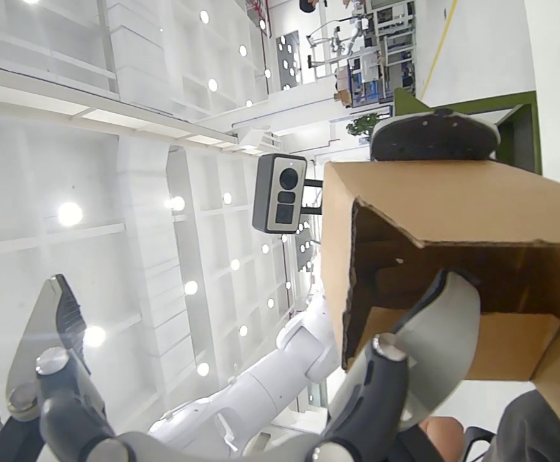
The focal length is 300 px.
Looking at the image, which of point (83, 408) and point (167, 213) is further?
point (167, 213)

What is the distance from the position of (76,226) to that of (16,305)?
130.4cm

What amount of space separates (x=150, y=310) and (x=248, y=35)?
6293mm

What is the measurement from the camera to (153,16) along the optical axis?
4.670 metres

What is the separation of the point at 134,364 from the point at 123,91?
13.329ft

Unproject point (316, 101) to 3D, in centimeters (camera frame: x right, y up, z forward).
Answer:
(58.3, 223.2, 551.7)

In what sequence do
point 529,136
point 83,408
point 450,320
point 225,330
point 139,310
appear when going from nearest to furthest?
point 83,408, point 450,320, point 529,136, point 139,310, point 225,330

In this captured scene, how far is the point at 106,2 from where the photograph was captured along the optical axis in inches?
162.89

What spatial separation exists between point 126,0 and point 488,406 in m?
6.449

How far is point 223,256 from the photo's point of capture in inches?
225.46

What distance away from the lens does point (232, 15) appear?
6496mm

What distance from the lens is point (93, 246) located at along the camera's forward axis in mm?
4027

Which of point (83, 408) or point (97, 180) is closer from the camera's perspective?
point (83, 408)

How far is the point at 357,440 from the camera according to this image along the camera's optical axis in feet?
0.200

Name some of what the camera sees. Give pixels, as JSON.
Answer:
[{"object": "carton", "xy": [502, 220]}]

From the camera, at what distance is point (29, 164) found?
3488 mm

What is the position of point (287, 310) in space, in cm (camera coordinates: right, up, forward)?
(11.4, -191.5, 726.4)

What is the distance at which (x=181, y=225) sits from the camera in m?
5.126
